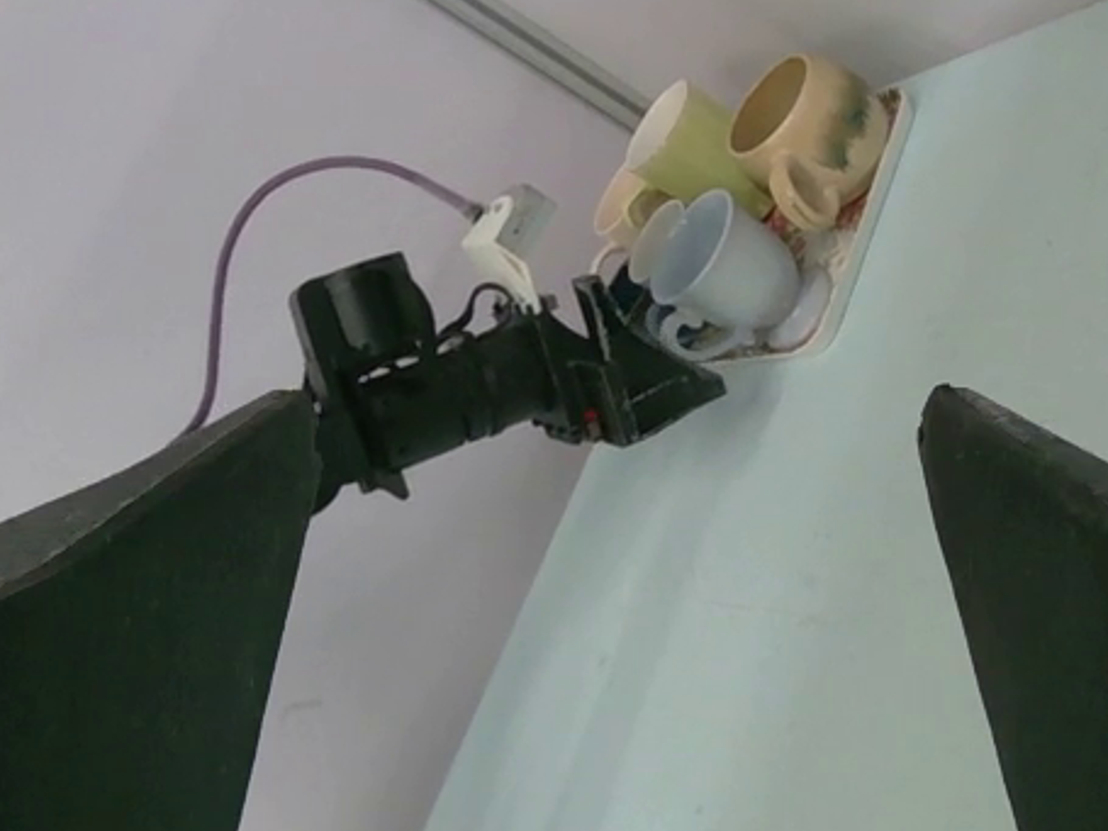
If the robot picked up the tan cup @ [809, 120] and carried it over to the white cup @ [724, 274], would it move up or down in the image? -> Down
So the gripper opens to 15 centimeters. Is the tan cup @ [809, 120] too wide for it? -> Nope
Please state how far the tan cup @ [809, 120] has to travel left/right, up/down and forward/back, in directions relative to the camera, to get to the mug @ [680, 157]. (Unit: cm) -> Left: 7.9 centimeters, down: 1.1 centimeters, forward: 10.4 centimeters
